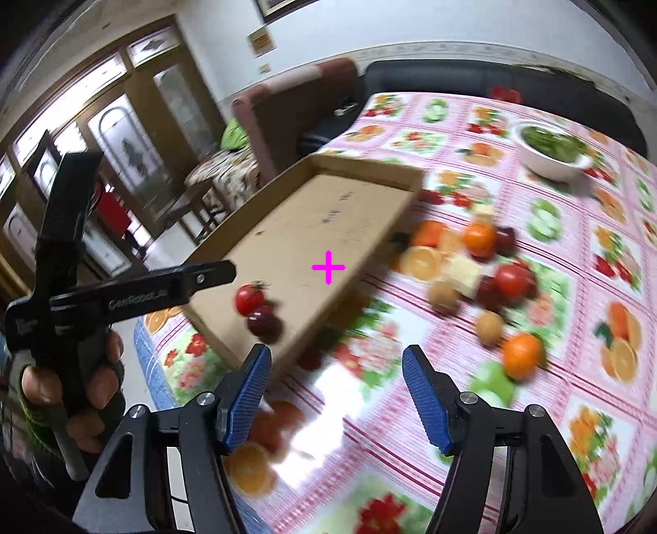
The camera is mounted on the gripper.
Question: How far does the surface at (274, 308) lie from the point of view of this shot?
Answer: 25.1 cm.

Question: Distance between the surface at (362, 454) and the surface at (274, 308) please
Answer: Around 16.1 cm, point to point.

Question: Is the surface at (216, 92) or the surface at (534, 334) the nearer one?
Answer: The closer one is the surface at (534, 334).

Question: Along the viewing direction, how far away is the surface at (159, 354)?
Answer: The surface at (159, 354) sits about 25.2 cm away.

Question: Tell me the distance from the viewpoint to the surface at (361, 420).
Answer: The surface at (361, 420) sits about 16.9 cm away.

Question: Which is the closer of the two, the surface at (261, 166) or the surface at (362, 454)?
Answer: It looks like the surface at (362, 454) is nearer.

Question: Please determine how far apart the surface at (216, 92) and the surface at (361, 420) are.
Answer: Just about 361.1 cm.

